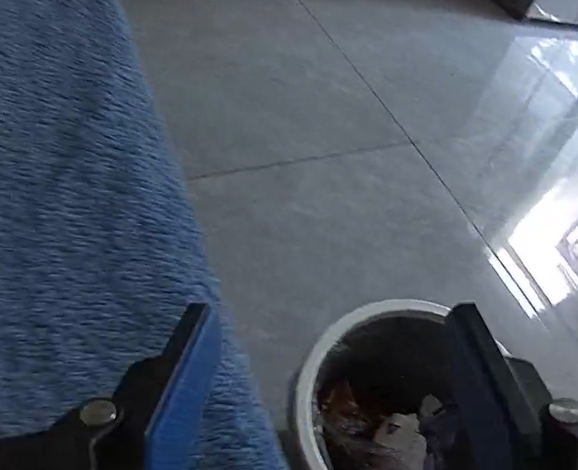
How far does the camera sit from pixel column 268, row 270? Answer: 79.0 centimeters
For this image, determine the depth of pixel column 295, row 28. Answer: 126.2 centimeters
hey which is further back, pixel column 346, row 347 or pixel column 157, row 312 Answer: pixel column 346, row 347
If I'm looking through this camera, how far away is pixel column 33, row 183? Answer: 24.7 centimeters
